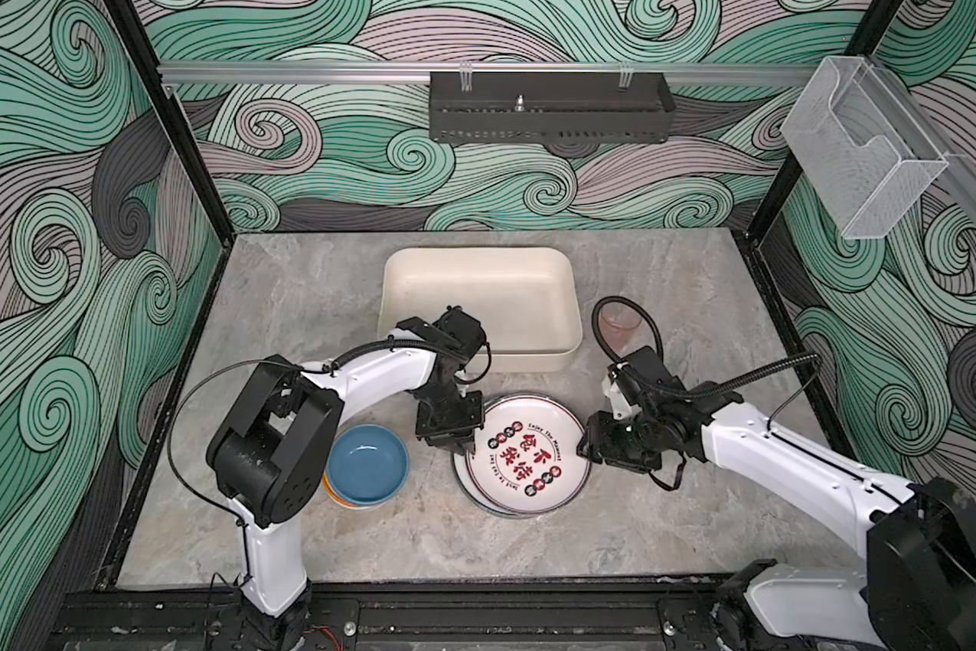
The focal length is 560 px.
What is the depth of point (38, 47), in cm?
74.1
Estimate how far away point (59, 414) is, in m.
0.776
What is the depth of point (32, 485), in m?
0.723
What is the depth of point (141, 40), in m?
0.931
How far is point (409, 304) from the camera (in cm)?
112.4
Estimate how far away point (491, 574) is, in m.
0.798
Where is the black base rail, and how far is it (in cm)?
(104, 619), 76.2 cm
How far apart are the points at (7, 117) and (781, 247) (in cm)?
136.3
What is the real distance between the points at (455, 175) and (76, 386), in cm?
75.6
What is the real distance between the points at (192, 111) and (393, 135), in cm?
37.9
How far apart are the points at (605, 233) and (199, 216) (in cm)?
89.1
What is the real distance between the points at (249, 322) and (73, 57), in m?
0.516
